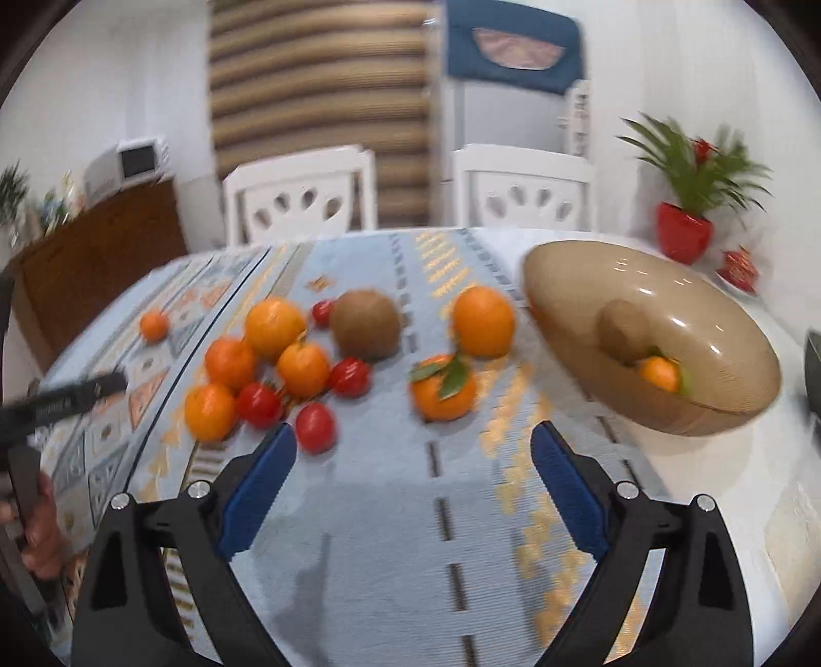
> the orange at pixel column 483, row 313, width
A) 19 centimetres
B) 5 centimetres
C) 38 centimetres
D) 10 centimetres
B) 5 centimetres
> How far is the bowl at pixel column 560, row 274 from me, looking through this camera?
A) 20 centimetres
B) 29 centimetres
B) 29 centimetres
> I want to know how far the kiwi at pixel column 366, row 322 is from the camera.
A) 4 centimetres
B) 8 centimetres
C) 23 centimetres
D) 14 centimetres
C) 23 centimetres
